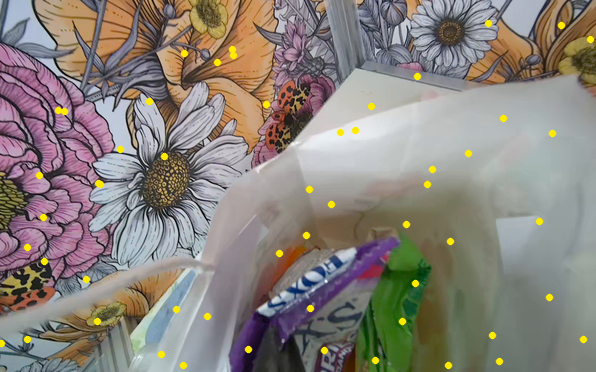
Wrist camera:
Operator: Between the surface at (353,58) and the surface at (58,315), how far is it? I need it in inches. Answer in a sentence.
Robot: Measured in 3D, the distance from the surface at (58,315) to the surface at (353,58) is 29.3 inches.
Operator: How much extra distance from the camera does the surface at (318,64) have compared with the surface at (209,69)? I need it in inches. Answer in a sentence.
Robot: The surface at (318,64) is farther from the camera than the surface at (209,69) by 6.0 inches.
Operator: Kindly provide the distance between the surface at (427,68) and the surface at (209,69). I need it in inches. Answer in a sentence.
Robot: The direct distance between the surface at (427,68) and the surface at (209,69) works out to 15.7 inches.
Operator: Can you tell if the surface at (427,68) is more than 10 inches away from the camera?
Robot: yes
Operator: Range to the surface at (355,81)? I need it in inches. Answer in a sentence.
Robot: The distance between the lens and the surface at (355,81) is 21.0 inches.
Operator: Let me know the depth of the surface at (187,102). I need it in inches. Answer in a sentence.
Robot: The photo places the surface at (187,102) at a depth of 15.2 inches.
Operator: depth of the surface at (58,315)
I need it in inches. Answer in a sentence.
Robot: From the lens, the surface at (58,315) is about 14.8 inches away.
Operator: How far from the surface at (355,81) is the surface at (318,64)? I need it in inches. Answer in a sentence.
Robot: Measured point to point, the surface at (318,64) and the surface at (355,81) are 3.4 inches apart.
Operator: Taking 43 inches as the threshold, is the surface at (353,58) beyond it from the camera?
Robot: no
